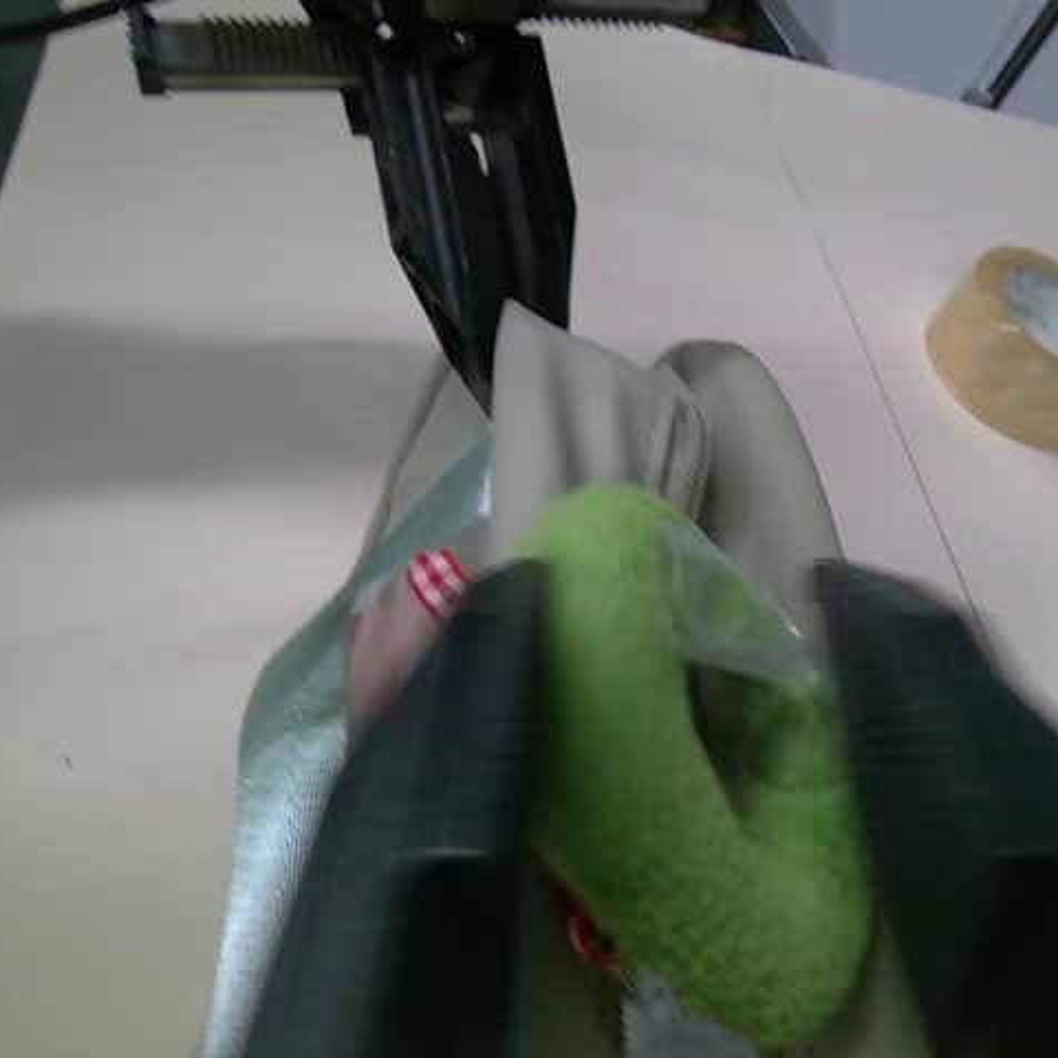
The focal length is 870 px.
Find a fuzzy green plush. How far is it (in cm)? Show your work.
Pixel: (697, 825)
Edge pixels: (549, 597), (848, 995)
Size in the image = √((848 - 549)² + (995 - 597)²) = 498 px
Actual size ≈ 4.5 cm
Depth = focal length × actual size / size in the image = 870 × 4.5 / 498 = 7.9 cm
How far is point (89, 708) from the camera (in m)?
0.245
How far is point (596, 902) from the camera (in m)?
0.078
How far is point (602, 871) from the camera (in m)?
0.077
